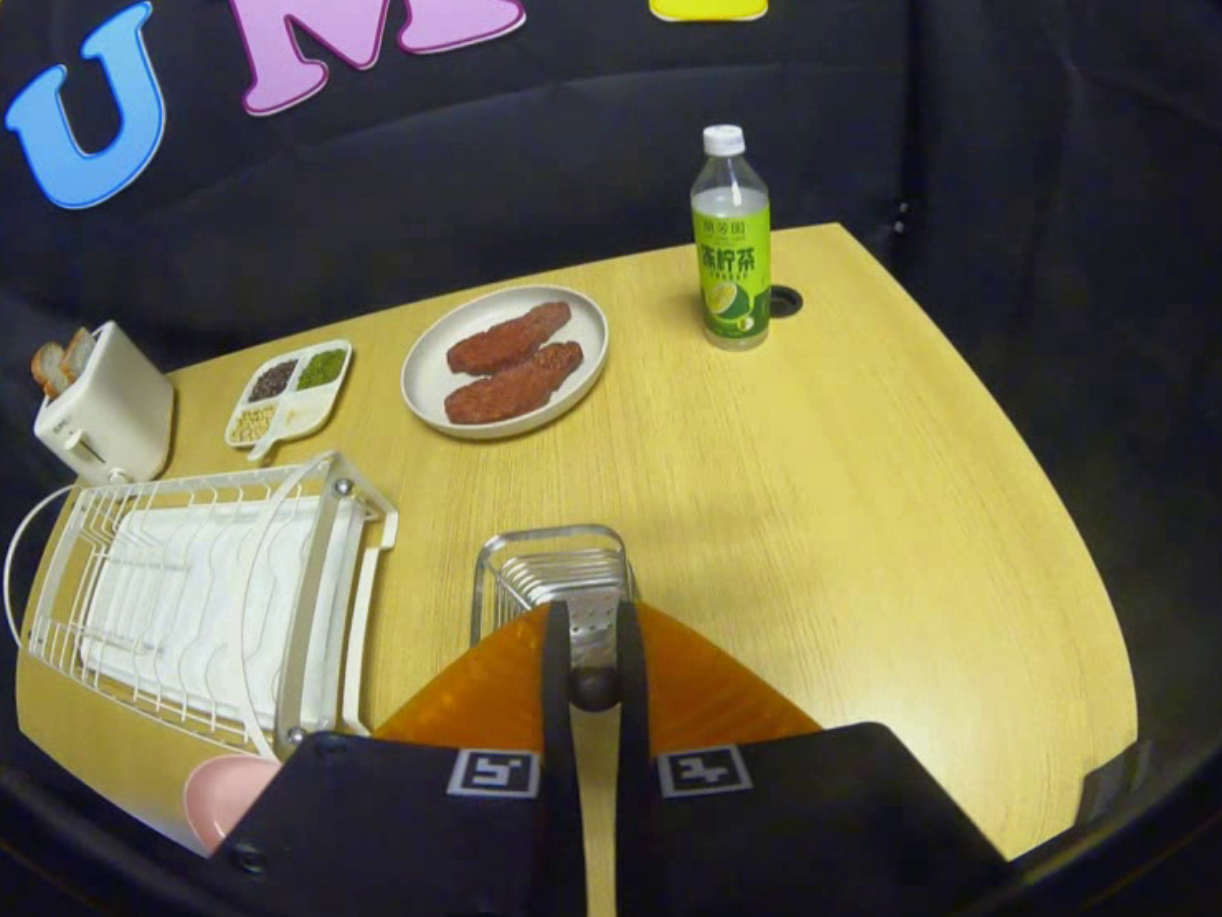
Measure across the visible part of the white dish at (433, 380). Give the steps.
True size ~ 20.5 cm
Edge pixels: (406, 400), (606, 326)
Size in the image = sqrt((606 - 406)**2 + (400 - 326)**2) = 213 px
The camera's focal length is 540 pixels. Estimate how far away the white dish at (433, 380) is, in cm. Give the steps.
Depth = focal length * true size / size in the image = 540 * 20.5 / 213 = 52.0 cm
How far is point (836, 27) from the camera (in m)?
0.512
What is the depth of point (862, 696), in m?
0.234
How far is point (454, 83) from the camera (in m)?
0.516
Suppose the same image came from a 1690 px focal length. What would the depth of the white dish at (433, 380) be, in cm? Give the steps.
Depth = focal length * true size / size in the image = 1690 * 20.5 / 213 = 162.7 cm
